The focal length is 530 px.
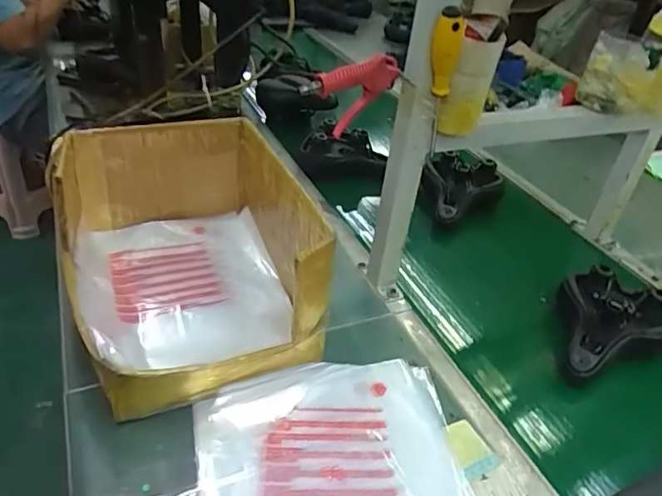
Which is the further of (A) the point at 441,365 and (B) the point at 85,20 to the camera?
(B) the point at 85,20

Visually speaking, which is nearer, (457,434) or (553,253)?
(457,434)

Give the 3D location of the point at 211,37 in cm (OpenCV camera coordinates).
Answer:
(-32.8, -57.7, 145.3)

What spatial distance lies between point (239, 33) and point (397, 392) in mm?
867

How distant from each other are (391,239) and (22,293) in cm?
131.5

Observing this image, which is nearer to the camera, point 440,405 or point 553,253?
point 440,405

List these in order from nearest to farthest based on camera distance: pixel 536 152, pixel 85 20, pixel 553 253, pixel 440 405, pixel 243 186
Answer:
1. pixel 440 405
2. pixel 243 186
3. pixel 553 253
4. pixel 536 152
5. pixel 85 20

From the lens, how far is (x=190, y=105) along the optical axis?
1294 millimetres

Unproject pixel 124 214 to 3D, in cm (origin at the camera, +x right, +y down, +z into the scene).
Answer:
(-37.1, -6.0, 94.9)

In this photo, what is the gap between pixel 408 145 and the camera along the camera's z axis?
29.81 inches

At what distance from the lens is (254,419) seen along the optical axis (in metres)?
0.697

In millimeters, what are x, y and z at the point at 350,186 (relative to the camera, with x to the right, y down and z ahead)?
(45, -143, 1219)

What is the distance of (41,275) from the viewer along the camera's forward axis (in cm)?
170.1

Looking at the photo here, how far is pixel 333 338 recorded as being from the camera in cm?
84.3

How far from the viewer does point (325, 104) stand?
133.0 centimetres

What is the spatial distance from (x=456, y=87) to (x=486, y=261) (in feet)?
1.727

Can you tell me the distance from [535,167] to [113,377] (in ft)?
3.710

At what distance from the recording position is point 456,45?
25.28 inches

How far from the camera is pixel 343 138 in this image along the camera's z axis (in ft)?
3.967

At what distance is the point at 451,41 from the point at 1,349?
1.471 metres

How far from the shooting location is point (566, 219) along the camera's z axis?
119.5 cm

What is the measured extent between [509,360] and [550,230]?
324 mm

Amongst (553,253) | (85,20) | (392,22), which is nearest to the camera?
(553,253)
